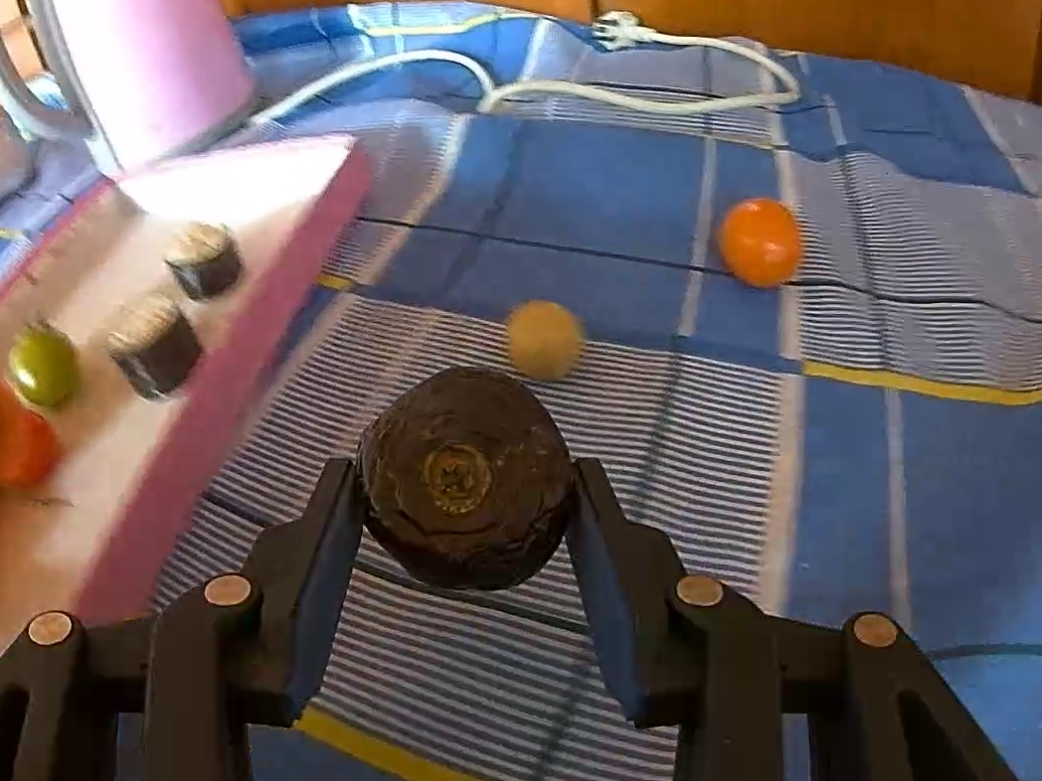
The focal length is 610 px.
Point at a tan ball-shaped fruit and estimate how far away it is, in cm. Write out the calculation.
Pixel: (544, 339)
Opposite edges: (507, 340), (587, 340)
Apparent size = 587 - 507 = 80 px
Real size ≈ 2.6 cm
Depth = focal length · real size / apparent size = 610 · 2.6 / 80 = 19.8 cm
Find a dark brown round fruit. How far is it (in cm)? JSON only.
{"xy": [463, 476], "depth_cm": 10.7}
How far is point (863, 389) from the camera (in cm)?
17.7
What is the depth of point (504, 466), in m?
0.107
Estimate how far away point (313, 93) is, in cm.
44.1
